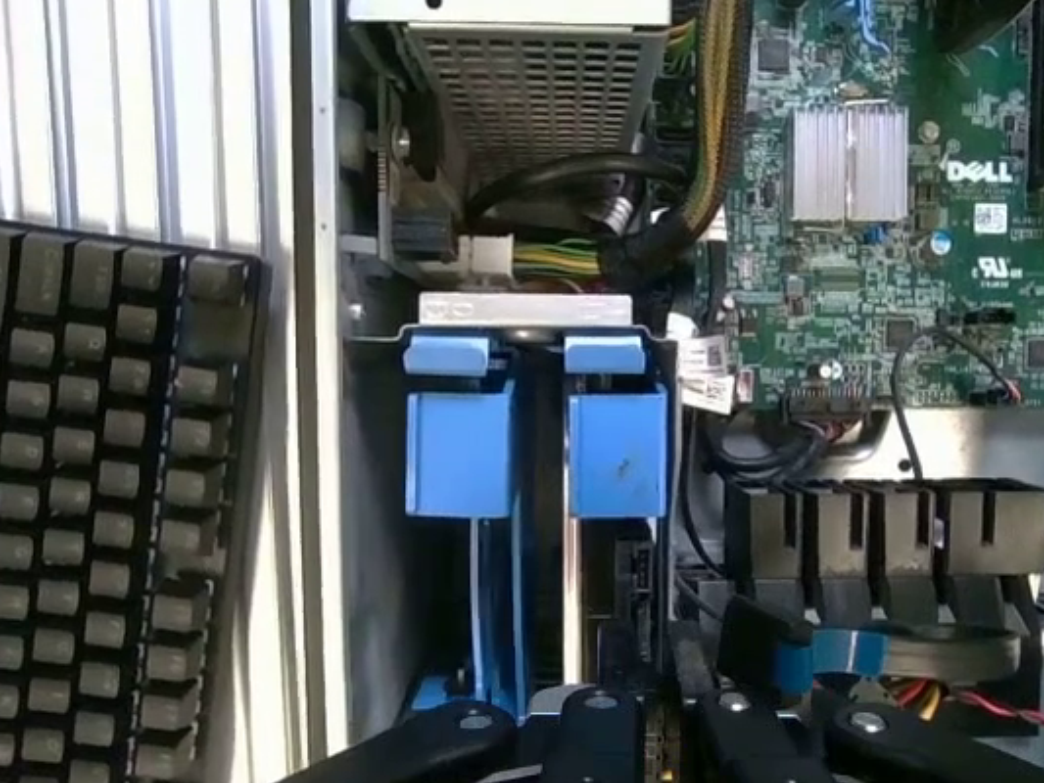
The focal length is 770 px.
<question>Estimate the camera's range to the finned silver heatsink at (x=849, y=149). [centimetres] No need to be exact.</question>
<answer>approximately 29 centimetres</answer>
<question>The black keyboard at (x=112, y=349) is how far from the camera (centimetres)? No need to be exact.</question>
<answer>approximately 28 centimetres</answer>
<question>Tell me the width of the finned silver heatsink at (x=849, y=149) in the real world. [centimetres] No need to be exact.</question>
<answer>approximately 5 centimetres</answer>
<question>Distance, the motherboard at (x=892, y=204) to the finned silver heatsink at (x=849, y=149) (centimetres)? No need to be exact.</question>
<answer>approximately 3 centimetres</answer>
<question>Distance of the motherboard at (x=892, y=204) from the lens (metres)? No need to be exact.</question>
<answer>approximately 0.29 metres</answer>
